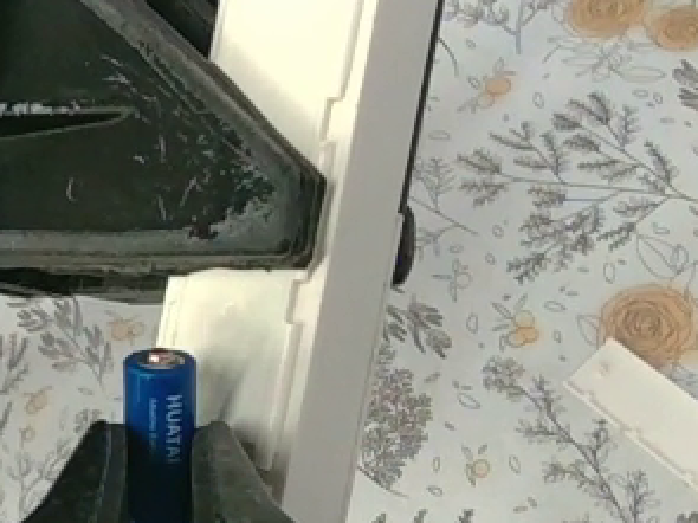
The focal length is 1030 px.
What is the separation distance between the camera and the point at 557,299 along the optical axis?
48.3 centimetres

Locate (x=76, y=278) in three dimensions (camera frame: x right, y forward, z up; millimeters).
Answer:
(-55, 202, -3)

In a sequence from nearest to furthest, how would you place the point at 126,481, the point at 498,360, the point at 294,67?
the point at 126,481 → the point at 294,67 → the point at 498,360

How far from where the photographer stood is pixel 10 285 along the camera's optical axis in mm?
196

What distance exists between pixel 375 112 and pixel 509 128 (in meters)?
0.397

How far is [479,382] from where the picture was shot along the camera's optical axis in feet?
1.555

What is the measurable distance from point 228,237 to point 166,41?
0.112ft

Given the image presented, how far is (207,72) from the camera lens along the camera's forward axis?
153 mm

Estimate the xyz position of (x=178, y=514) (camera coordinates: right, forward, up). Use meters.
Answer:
(-0.024, 0.139, -0.035)

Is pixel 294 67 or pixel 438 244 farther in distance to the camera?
pixel 438 244

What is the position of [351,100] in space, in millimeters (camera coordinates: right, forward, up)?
(0, 148, 23)

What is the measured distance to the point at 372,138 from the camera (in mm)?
152

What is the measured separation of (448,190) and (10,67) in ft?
1.237

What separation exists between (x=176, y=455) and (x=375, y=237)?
44 millimetres

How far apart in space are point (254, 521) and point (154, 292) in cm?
10.1

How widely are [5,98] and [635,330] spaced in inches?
13.70

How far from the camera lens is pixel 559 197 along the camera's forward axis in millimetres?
509

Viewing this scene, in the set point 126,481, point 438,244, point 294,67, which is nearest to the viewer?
point 126,481

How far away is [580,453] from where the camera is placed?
44.4cm

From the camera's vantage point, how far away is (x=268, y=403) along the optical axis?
0.146 meters

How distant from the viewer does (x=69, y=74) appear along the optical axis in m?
0.163

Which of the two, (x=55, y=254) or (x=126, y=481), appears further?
(x=55, y=254)

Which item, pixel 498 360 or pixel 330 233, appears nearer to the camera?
pixel 330 233
